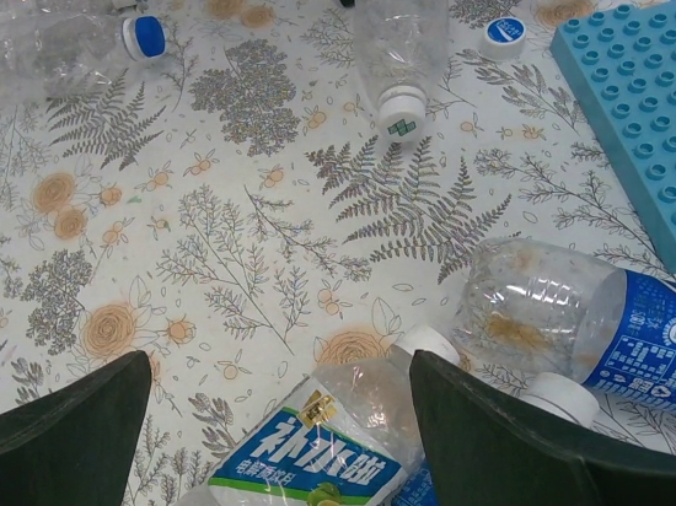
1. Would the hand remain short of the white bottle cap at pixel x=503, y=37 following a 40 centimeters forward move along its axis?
No
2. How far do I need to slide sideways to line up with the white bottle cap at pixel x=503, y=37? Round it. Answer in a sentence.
With respect to the gripper tips, the lateral displacement of the white bottle cap at pixel x=503, y=37 is 16 centimeters to the right.
